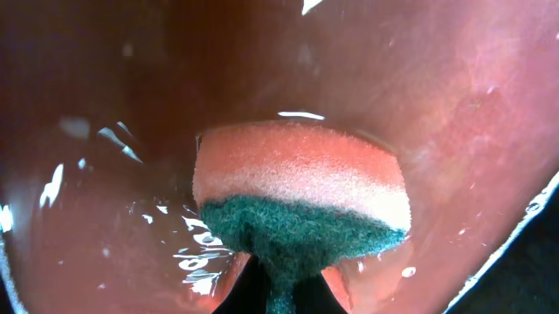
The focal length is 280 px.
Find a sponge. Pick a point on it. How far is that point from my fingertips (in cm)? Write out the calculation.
Where the fingertips would meet: pixel (278, 258), depth ≈ 9.5 cm
Sponge: pixel (300, 190), depth ≈ 6.7 cm
Forward = object depth − fingertip depth = 6.7 − 9.5 = -2.8 cm
Right of the fingertips ≈ 0.5 cm
Down from the fingertips ≈ -2.6 cm
Total distance = √(forward² + right² + down²) = √((-2.8)² + 0.5² + (-2.6)²) = 3.9 cm
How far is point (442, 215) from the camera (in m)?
0.102
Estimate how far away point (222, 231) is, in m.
0.072
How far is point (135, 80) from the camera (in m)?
0.066
